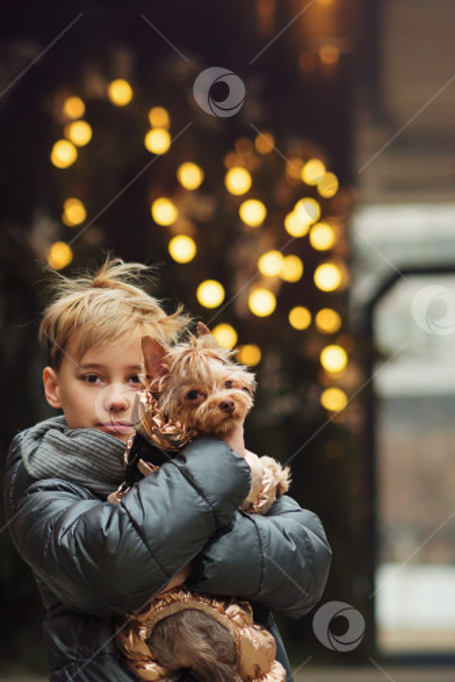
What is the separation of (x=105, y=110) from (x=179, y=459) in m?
5.28

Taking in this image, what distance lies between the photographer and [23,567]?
649 centimetres

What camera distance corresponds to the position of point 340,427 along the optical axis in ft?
24.3

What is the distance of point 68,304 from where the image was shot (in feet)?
7.51

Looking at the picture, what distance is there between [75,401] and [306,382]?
16.7ft

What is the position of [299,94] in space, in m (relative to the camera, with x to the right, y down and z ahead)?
(0.44, -1.50, 7.68)

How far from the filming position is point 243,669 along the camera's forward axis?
206cm

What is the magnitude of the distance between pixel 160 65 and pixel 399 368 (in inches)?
114

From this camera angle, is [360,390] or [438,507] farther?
[438,507]

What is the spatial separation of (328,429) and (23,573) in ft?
6.46

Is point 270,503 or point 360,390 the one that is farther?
point 360,390

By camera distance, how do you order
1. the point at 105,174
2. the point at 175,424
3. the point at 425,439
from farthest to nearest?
the point at 425,439 → the point at 105,174 → the point at 175,424

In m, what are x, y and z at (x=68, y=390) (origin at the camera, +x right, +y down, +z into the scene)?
(-0.29, 0.09, 2.28)

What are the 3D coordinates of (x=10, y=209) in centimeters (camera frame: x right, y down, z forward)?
(-117, -71, 677)

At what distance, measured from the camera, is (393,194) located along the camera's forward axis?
32.1 ft

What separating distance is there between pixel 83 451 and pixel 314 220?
5.48 meters

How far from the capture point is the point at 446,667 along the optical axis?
7.53 metres

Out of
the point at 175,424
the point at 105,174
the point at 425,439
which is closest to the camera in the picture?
the point at 175,424

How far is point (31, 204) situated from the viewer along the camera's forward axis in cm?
680

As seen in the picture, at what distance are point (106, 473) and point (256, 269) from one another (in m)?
5.18

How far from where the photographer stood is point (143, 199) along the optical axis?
705 centimetres

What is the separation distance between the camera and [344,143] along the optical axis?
782cm
